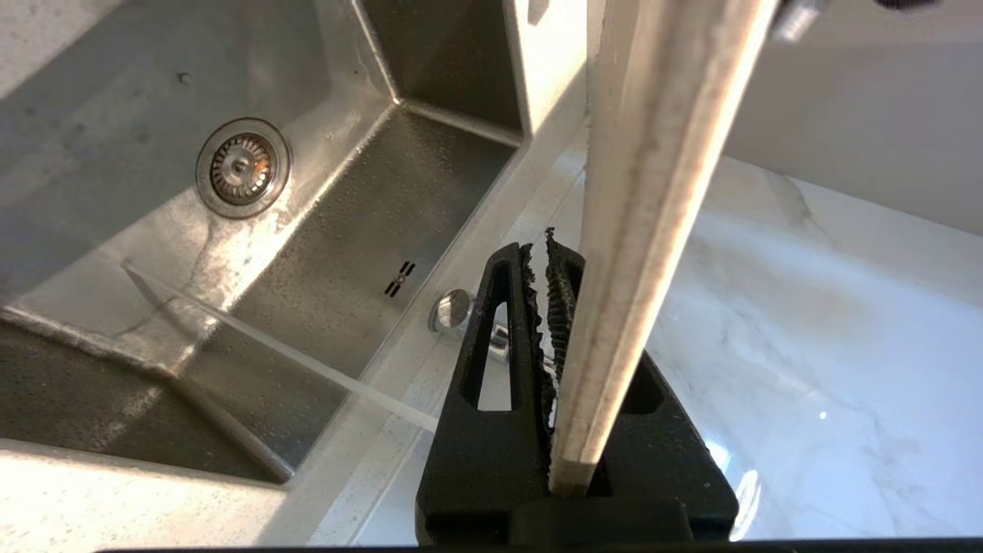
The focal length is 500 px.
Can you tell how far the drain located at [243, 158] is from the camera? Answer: 54.6 centimeters
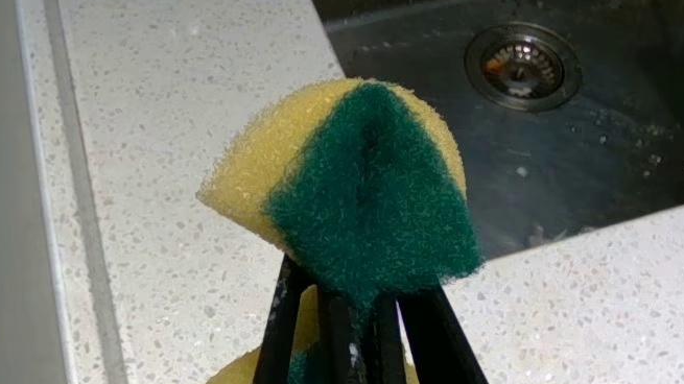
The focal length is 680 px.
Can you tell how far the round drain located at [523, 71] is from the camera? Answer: 69.6 centimeters
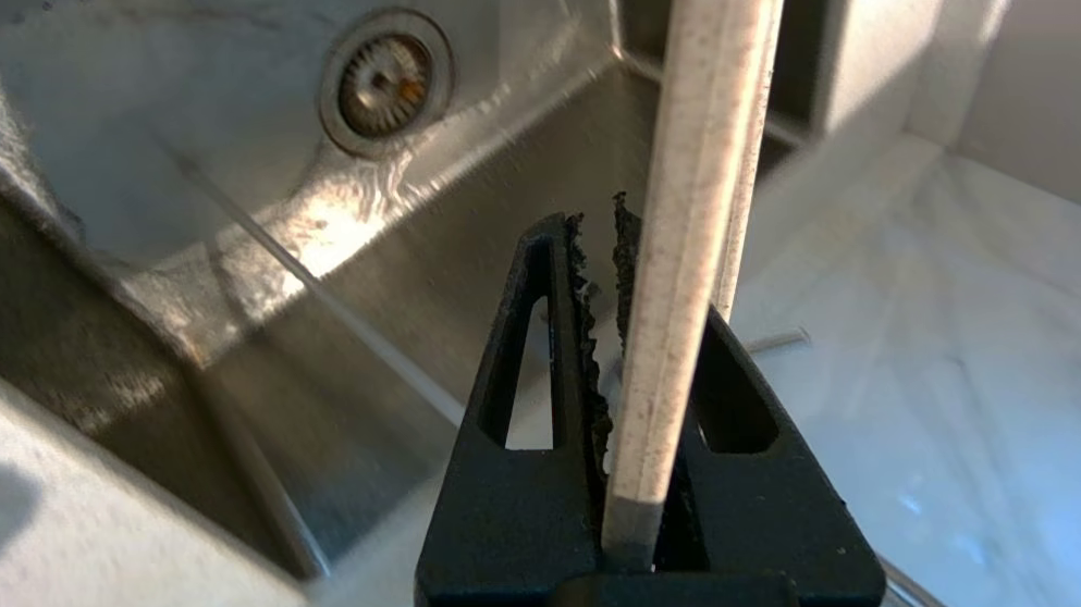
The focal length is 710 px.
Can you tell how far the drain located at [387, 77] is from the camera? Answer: 51.8 centimeters
